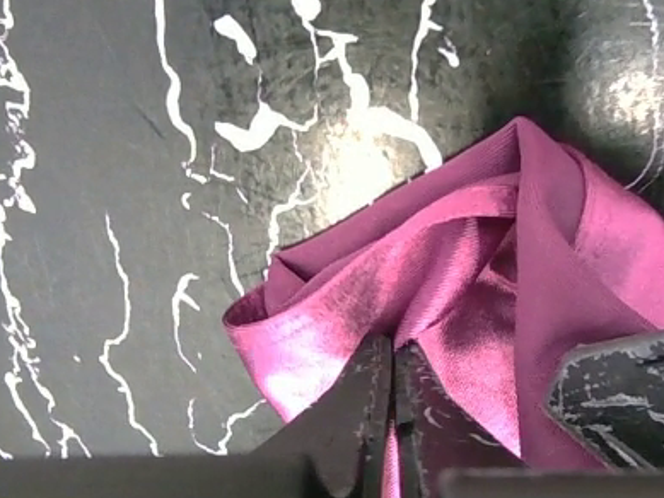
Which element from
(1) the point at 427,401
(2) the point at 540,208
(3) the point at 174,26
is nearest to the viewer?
(1) the point at 427,401

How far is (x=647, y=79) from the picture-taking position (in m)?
0.131

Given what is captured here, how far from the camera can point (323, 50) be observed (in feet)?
0.485

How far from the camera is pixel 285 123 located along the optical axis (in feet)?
0.509

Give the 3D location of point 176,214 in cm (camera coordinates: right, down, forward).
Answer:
(-3.8, -0.9, 17.0)

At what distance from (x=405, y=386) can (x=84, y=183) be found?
0.105 metres

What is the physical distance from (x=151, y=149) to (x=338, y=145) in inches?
1.85

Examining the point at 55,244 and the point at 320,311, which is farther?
the point at 55,244

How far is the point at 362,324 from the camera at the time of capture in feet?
0.446

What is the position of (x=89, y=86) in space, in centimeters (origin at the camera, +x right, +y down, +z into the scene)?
(-5.7, -3.9, 16.6)

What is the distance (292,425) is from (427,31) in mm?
88

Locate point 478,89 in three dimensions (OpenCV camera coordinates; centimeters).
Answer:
(3.2, -3.4, 14.1)

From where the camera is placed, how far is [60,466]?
0.115 feet

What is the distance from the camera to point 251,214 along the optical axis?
0.164m

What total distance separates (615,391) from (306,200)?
0.278 feet

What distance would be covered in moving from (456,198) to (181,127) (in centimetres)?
7.0

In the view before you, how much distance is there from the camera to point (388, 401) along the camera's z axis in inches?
4.20

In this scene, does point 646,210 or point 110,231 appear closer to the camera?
point 646,210

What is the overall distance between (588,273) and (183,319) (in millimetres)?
106

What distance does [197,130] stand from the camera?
6.37 inches

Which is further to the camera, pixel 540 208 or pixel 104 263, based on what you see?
pixel 104 263

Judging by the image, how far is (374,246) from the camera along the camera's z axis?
0.440 ft

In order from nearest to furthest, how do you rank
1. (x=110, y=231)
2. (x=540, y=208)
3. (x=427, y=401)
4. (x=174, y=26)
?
(x=427, y=401)
(x=540, y=208)
(x=174, y=26)
(x=110, y=231)
